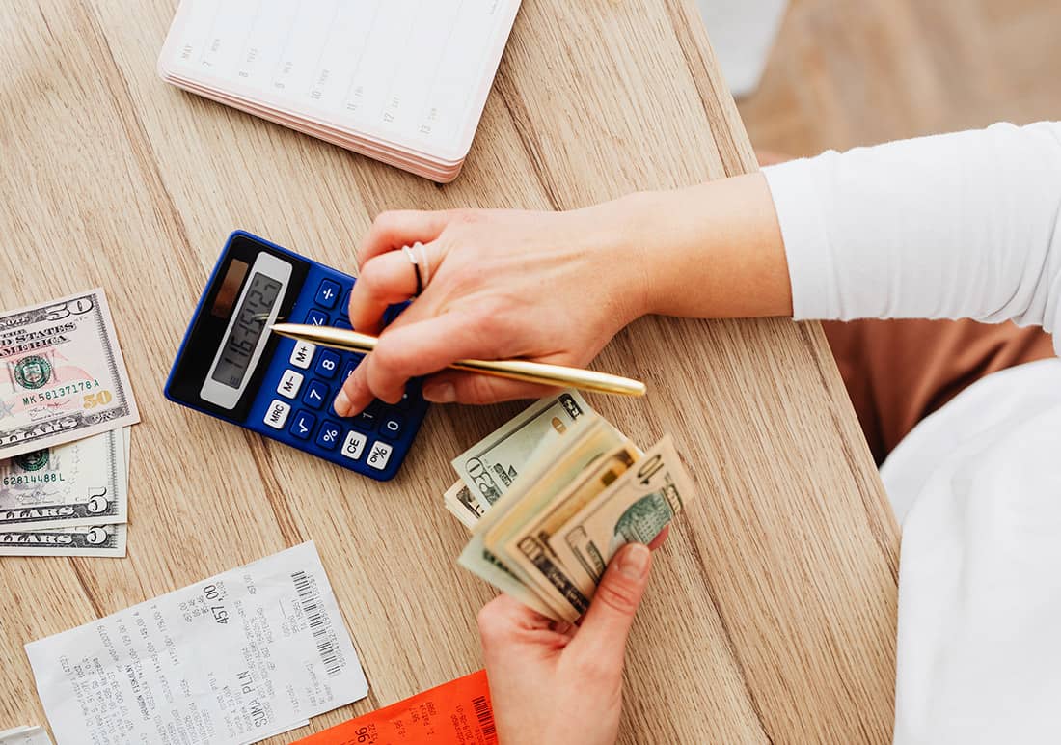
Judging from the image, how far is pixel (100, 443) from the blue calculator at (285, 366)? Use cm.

9.0 cm.

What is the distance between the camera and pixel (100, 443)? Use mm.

507 mm.

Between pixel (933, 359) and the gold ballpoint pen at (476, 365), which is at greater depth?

Pixel (933, 359).

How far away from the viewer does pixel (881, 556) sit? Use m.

0.502 m.

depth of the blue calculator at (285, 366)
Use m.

0.508 m.

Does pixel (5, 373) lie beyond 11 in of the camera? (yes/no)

Yes.

